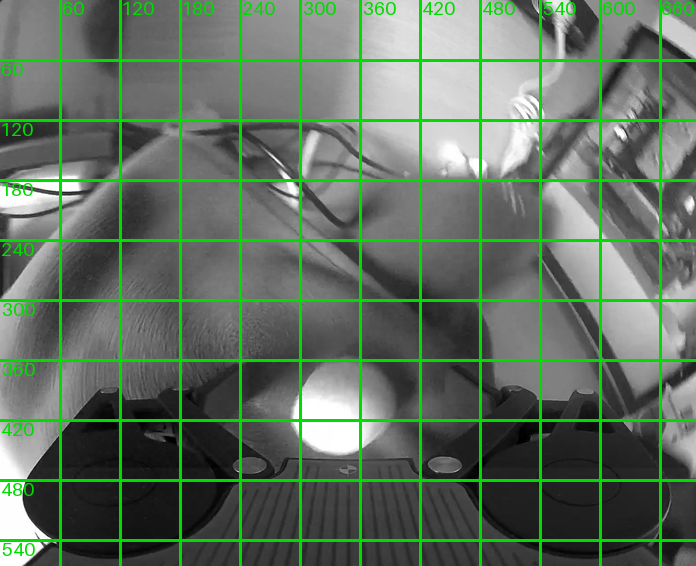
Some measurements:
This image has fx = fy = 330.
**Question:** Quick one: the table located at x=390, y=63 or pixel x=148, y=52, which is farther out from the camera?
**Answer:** The table located at x=390, y=63

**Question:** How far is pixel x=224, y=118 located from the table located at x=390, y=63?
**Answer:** 178 millimetres

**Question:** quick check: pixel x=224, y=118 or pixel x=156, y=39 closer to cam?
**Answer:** Pixel x=156, y=39

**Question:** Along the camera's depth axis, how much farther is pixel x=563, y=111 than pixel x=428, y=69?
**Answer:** 94 millimetres

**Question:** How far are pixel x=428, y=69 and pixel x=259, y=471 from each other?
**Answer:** 388 millimetres

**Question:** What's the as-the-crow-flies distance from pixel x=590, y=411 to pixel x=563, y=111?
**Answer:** 532 millimetres

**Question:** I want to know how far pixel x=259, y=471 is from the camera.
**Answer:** 59 millimetres

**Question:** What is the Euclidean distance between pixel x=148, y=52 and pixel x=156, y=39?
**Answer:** 14 millimetres

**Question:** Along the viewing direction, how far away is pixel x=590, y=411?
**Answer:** 74 millimetres

